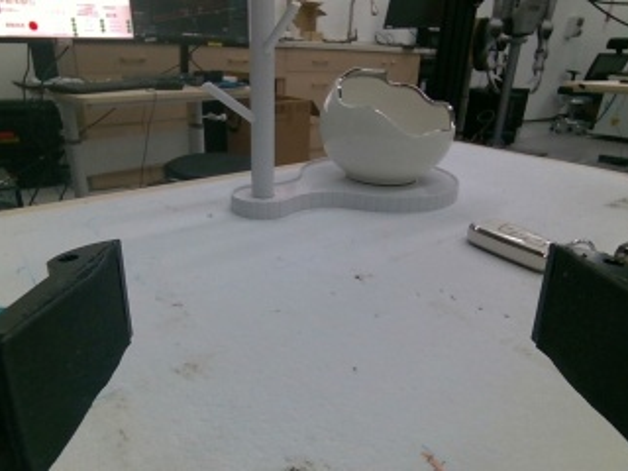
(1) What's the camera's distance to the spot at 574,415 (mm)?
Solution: around 182mm
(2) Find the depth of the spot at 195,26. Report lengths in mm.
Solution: around 1779mm
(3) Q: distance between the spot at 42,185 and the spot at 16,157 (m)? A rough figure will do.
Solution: around 0.19m
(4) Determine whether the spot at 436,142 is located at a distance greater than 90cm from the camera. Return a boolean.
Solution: false
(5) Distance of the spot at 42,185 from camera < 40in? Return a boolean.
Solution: false
